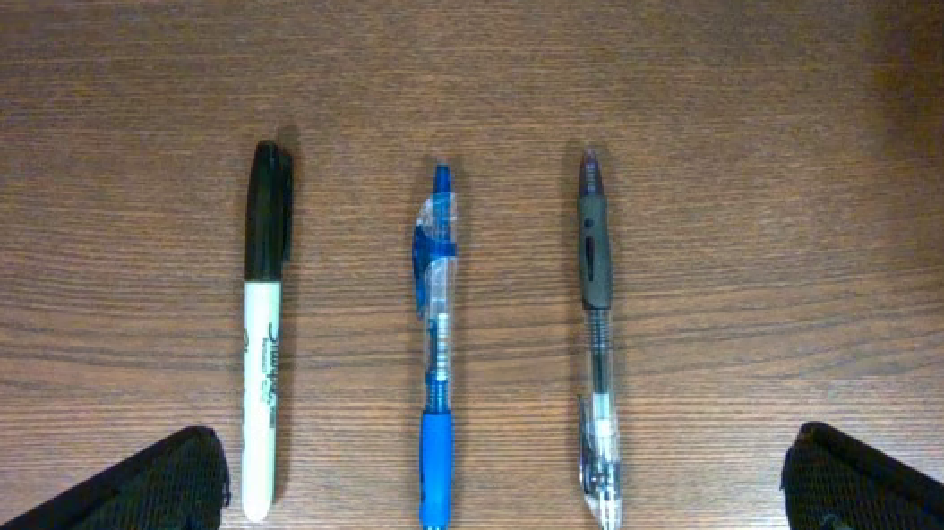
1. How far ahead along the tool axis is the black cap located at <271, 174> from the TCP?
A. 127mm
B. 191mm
A
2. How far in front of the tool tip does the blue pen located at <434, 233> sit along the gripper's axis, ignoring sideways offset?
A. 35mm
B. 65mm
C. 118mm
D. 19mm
C
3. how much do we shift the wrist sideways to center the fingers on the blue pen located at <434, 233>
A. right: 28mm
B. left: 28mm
B
